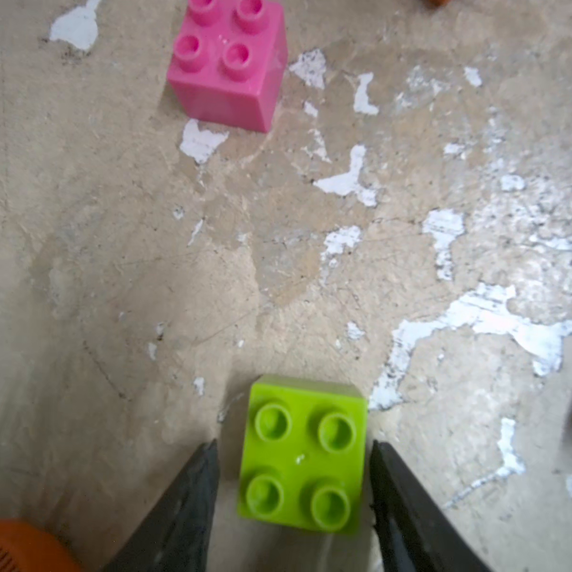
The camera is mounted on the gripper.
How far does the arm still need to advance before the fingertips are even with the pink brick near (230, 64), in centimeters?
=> around 5.1 cm
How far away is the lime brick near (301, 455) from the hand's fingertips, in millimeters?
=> around 16 mm
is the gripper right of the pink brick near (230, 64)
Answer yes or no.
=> yes
